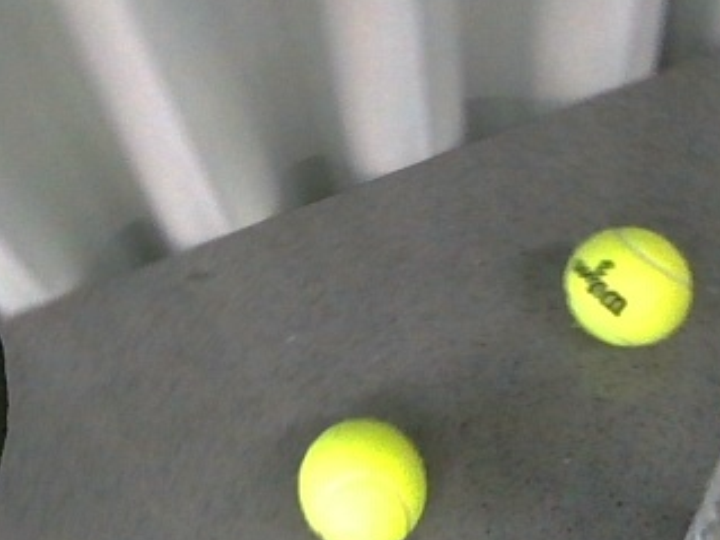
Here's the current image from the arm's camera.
> Measure the straight-line distance from point [540, 279] to point [608, 475].
A) 4 inches B) 3 inches C) 5 inches
C) 5 inches
> Is point [398, 256] more distant from the camera than 10 inches?
A) Yes B) No
A) Yes
> Tell me how far into the scene point [215, 378] sits, measured from the camera.
A) 33 inches B) 66 inches C) 46 inches D) 23 inches
D) 23 inches
> What's the distance from my viewpoint to point [572, 179]?
A) 25 inches B) 16 inches
A) 25 inches
> How far is point [639, 489] from me, looking through this camera?
A) 6 inches B) 11 inches C) 20 inches
C) 20 inches
> What's the camera depth reading for point [608, 475]?
A) 20 inches B) 43 inches
A) 20 inches
> Point [639, 489] is how far from point [398, 256]?
A) 8 inches B) 16 inches C) 4 inches D) 30 inches
A) 8 inches
